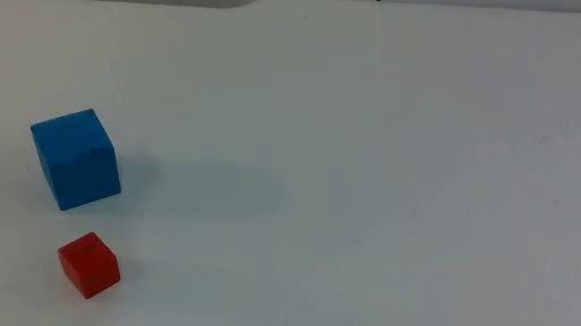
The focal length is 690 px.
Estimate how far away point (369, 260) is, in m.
0.494
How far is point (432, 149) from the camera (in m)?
0.570
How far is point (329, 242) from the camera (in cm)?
50.6
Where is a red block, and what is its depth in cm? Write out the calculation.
Position in the image: (88, 264)
Opposite edges: (76, 239), (104, 290)
Size in the image = √((104 - 76)² + (290 - 239)²) = 58 px
Physical size ≈ 4.0 cm
Depth = focal length · physical size / size in the image = 690 · 4.0 / 58 = 47.6 cm
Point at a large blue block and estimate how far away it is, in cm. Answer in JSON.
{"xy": [77, 157], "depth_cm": 49.5}
